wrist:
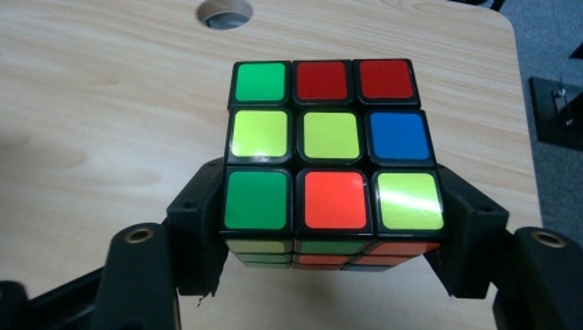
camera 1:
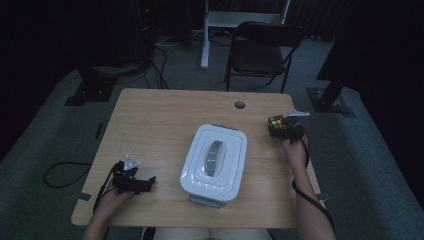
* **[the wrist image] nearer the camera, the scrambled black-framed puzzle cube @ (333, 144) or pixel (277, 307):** The scrambled black-framed puzzle cube @ (333, 144).
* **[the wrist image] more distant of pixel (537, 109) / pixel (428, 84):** Pixel (537, 109).
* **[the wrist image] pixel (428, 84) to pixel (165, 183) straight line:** 7.8 in.
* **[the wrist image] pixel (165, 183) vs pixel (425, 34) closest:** Pixel (165, 183).
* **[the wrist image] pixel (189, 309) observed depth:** 5.7 in.
